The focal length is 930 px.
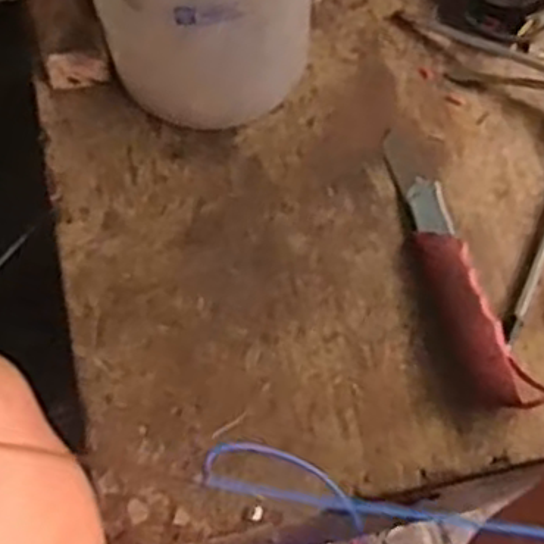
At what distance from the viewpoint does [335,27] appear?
0.63 m

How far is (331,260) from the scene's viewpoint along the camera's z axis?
0.55 meters

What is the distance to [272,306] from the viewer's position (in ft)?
1.78

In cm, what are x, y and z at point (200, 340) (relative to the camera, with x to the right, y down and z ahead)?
(-4.1, 3.9, 53.2)

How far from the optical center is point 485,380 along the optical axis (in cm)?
50.1

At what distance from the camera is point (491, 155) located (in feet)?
1.91

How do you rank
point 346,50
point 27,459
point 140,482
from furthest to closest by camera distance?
point 346,50 → point 140,482 → point 27,459

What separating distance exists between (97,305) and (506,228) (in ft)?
0.82

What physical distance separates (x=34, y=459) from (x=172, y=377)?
106 millimetres

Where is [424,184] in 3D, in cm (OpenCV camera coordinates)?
(9.4, -5.4, 57.1)

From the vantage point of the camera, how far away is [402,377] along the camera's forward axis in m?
0.52

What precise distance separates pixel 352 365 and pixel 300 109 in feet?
0.58

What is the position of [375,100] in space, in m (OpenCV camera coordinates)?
(0.068, -0.112, 0.603)

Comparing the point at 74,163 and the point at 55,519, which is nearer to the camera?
the point at 55,519

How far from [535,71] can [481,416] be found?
24.5 centimetres

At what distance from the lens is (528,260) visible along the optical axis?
1.800 ft

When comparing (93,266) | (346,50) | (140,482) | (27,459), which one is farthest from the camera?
(346,50)

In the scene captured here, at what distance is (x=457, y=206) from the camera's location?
570 millimetres

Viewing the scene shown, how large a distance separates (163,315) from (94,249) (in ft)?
0.20

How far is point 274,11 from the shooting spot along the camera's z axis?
0.51 m

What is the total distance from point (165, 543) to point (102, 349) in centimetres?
11.6

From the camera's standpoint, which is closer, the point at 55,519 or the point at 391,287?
the point at 55,519
